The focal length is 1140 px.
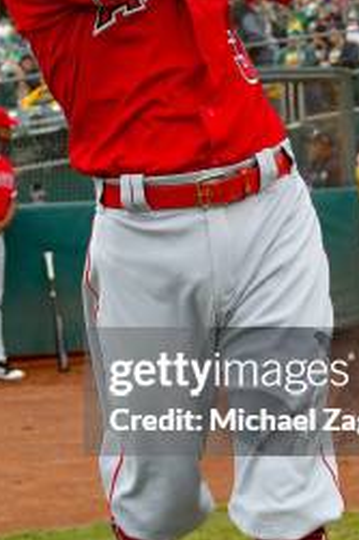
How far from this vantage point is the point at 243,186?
2325mm

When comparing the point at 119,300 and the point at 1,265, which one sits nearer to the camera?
the point at 119,300

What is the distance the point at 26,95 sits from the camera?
41.3ft

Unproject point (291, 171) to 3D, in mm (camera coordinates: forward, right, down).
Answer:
(2452, 242, -215)

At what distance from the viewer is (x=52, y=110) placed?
39.1 ft

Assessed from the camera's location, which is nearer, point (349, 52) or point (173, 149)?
point (173, 149)

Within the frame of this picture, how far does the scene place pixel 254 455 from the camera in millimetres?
2297

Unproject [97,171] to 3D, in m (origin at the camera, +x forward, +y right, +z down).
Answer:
(2.40, -0.17, -0.21)

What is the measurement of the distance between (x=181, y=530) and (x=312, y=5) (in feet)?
51.4

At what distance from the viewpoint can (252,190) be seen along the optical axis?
234 centimetres

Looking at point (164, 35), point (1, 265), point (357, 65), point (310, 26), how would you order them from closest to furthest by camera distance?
point (164, 35), point (1, 265), point (357, 65), point (310, 26)

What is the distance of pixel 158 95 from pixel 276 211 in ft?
1.13

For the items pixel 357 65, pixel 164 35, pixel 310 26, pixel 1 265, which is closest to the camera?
pixel 164 35

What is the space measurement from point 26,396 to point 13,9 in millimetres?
5727

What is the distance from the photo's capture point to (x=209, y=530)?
4.25 metres

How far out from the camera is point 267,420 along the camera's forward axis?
228 centimetres

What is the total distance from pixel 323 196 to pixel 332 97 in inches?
34.8

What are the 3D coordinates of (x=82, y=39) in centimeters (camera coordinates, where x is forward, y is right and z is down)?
(231, -20, -47)

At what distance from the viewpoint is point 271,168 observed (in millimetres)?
2359

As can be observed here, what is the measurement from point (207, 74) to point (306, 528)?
3.00 feet

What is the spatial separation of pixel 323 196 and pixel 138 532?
7113mm

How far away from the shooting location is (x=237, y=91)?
2.37 metres
